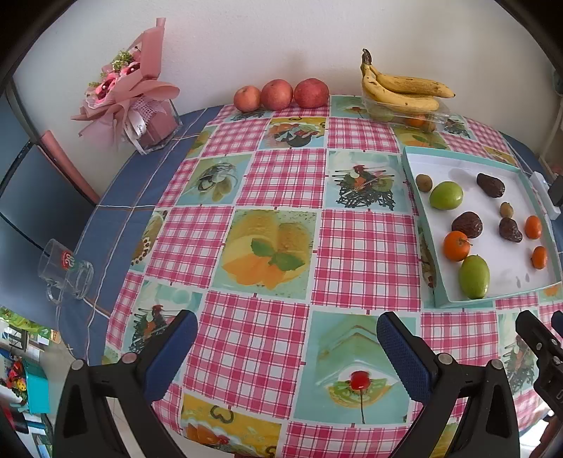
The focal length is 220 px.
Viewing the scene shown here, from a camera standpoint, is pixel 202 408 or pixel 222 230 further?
pixel 222 230

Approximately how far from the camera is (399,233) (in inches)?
9.29

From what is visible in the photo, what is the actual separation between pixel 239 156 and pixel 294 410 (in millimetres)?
379

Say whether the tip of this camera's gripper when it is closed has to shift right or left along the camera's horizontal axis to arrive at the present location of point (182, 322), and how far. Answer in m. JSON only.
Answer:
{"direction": "left", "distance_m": 0.046}

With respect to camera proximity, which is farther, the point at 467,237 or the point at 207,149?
the point at 207,149

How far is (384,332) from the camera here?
0.304 feet

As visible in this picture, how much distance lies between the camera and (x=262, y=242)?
10.34 inches

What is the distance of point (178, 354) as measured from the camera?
0.08 metres

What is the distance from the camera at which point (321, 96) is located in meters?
0.37

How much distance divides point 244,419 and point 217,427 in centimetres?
3.5

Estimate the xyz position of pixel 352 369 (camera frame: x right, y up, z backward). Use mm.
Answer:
(65, -117, -176)

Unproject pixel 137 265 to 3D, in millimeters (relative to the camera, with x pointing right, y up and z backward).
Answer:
(-234, -27, -284)

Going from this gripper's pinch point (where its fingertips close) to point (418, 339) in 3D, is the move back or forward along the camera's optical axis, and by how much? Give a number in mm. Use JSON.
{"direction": "back", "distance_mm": 58}

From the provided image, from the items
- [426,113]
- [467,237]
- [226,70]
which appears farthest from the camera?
[226,70]

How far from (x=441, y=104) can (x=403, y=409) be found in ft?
1.69

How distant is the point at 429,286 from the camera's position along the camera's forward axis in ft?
0.66

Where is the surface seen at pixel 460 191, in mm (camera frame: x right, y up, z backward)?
(229, 73, -206)

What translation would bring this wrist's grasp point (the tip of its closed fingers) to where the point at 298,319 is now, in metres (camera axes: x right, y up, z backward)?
(0.014, -0.038, -0.081)

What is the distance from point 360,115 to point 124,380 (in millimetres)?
505

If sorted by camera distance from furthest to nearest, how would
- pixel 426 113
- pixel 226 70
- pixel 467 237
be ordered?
pixel 226 70 → pixel 426 113 → pixel 467 237

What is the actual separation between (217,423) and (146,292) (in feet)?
0.65

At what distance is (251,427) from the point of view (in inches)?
6.24

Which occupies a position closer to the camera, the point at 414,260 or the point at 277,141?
the point at 414,260

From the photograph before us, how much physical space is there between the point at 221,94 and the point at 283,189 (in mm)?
431

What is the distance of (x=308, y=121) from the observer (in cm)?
37.1

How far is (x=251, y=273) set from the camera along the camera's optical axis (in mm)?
246

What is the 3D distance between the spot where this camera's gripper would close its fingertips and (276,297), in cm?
9.9
